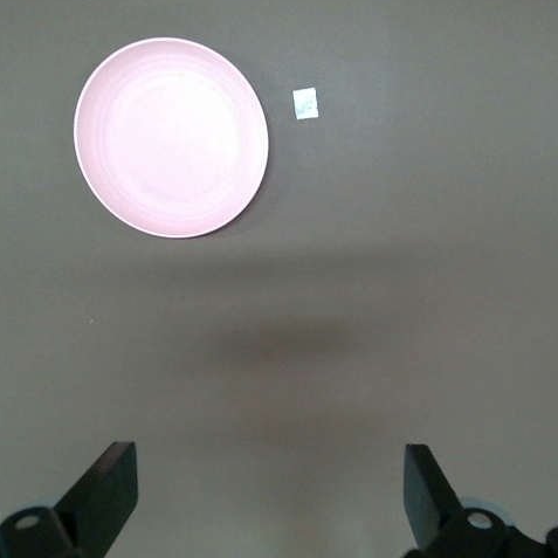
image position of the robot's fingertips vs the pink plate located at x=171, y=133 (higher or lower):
lower
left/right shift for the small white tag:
0.6 in right
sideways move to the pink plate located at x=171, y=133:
5.1 in left
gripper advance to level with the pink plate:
13.2 in
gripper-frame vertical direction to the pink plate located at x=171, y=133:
up
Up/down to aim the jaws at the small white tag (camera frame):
up
